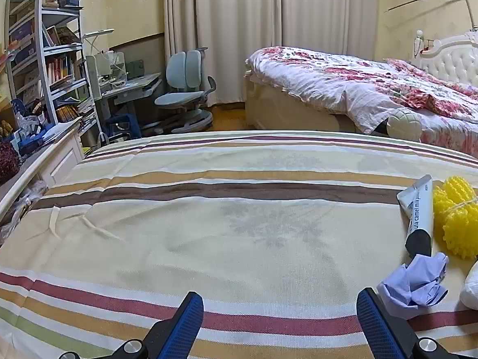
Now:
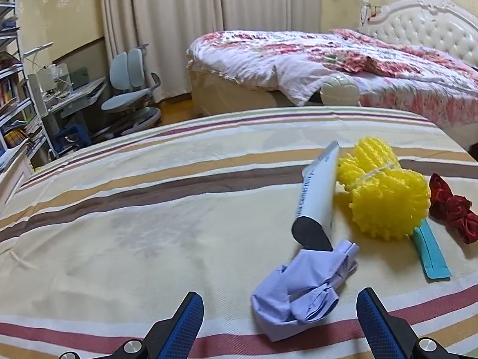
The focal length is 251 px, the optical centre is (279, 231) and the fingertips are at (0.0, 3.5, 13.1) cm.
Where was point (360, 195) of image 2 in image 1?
[453, 219]
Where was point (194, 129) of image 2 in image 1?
[285, 139]
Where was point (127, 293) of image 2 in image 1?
[252, 276]
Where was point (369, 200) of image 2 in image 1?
[459, 225]
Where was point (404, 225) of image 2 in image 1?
[477, 248]
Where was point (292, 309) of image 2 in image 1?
[412, 297]
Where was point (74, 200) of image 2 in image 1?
[167, 181]
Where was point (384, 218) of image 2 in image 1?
[466, 240]
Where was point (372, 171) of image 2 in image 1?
[462, 203]
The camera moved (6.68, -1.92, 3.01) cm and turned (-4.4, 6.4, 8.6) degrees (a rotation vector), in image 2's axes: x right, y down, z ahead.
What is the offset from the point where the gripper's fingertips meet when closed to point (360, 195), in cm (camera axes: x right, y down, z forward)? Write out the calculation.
In image 1: (453, 219)
Lens distortion: too large to triangulate
Depth by eye ≈ 14.8 cm
Right of the camera ≈ 5.0 cm
Down from the camera ≈ -2.2 cm
Offset = (right, down, depth) - fingertips = (5.0, -2.2, 14.8) - (0.0, 3.5, 13.1) = (5.0, -5.7, 1.7) cm
Would the fingertips close on that exact spot? no
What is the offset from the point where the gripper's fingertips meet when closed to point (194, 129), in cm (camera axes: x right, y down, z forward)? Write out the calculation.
In image 1: (285, 139)
Lens distortion: too large to triangulate
Depth by eye ≈ 30.3 cm
Right of the camera ≈ -11.5 cm
Down from the camera ≈ -13.7 cm
Offset = (right, down, depth) - fingertips = (-11.5, -13.7, 30.3) - (0.0, 3.5, 13.1) = (-11.5, -17.2, 17.2) cm
Would the fingertips close on that exact spot? no
